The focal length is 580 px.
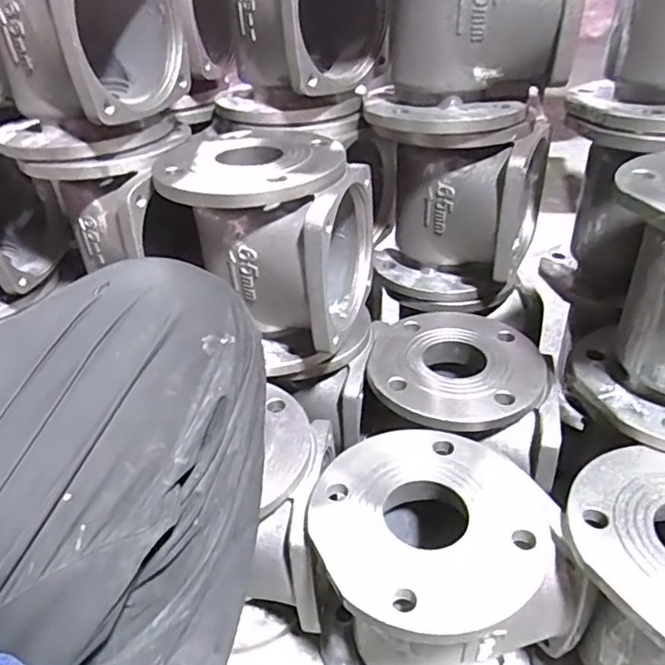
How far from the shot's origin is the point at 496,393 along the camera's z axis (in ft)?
1.800

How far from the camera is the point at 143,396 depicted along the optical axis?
298 mm

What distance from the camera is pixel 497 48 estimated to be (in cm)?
53.2

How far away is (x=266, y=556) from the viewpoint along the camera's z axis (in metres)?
0.485

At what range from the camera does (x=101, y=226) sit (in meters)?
0.598

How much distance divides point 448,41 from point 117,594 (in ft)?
1.709

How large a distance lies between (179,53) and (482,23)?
298 millimetres

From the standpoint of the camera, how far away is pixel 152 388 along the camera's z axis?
30.0cm

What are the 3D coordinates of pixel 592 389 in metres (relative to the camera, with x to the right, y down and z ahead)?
(0.235, 0.052, 0.521)

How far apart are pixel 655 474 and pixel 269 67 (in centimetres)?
52.2

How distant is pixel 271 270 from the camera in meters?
0.521

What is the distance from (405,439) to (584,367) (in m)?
0.186

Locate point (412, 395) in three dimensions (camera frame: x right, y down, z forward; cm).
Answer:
(7.7, 6.1, 55.4)

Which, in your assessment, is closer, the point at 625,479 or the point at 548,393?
the point at 625,479

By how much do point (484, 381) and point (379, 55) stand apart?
0.365m

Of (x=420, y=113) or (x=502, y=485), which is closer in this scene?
(x=502, y=485)

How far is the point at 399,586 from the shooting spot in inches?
15.77

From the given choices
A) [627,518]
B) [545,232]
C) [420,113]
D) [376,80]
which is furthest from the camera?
[545,232]

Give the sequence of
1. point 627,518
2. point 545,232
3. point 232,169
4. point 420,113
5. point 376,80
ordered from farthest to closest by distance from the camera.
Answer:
1. point 545,232
2. point 376,80
3. point 420,113
4. point 232,169
5. point 627,518

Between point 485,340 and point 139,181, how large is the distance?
0.389 meters

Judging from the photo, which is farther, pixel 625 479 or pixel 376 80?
pixel 376 80

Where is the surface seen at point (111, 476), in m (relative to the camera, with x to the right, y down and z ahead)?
(-0.110, 0.072, 0.288)

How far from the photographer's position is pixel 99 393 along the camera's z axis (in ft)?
0.955
